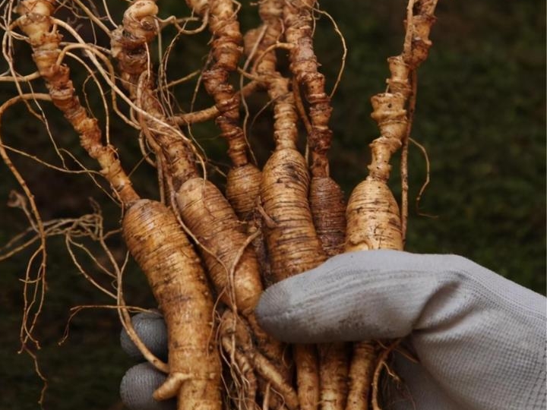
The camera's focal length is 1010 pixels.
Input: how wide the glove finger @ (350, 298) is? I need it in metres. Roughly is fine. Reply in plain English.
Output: Close to 0.03 metres.
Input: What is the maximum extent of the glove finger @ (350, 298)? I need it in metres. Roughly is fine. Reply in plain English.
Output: Around 0.07 metres long.
